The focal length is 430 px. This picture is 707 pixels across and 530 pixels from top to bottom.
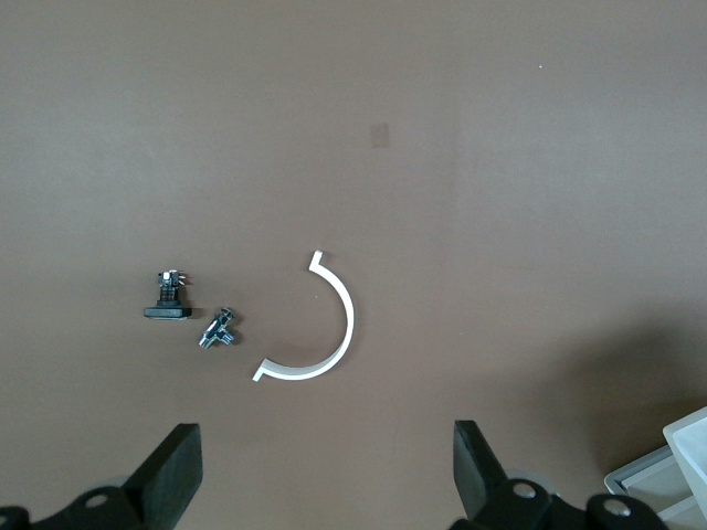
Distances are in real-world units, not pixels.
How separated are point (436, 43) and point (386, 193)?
0.632 feet

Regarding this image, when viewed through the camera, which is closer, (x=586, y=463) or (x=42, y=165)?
(x=42, y=165)

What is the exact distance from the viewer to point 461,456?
0.14 metres

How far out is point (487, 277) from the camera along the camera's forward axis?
56.6 centimetres

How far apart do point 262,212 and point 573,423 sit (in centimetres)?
51.6

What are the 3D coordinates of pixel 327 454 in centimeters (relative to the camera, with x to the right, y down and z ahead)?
(-4.2, 26.3, 60.9)

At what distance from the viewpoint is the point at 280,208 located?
558 millimetres

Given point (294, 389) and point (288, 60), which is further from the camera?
point (294, 389)

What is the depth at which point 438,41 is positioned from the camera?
0.52m

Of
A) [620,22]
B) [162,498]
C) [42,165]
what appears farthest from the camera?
[42,165]

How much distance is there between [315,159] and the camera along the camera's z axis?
54.8 cm

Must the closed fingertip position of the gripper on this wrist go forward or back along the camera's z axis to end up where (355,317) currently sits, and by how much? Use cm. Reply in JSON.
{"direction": "forward", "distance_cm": 41.4}

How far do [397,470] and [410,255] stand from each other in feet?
1.02

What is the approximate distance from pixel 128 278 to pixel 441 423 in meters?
0.47

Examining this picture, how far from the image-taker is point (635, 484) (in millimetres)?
570

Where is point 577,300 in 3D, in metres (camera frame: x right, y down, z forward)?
(0.294, 0.041, 0.568)

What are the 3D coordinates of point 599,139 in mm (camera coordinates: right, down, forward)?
(306, -164, 536)

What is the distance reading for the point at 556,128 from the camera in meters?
0.54

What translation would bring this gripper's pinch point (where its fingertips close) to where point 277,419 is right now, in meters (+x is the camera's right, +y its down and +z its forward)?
(-0.101, 0.148, 0.438)

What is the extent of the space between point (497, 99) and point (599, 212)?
0.643 feet

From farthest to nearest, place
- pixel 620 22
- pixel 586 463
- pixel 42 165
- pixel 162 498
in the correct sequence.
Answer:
pixel 586 463 > pixel 42 165 > pixel 620 22 > pixel 162 498

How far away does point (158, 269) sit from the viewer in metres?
0.57

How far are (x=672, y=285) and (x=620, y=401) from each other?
172mm

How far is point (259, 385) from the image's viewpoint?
1.953 feet

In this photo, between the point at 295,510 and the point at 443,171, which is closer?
the point at 443,171

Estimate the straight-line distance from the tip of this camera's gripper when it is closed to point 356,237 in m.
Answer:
0.41

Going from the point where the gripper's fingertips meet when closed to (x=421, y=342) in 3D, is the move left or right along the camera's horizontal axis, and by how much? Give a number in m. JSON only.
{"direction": "right", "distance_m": 0.098}
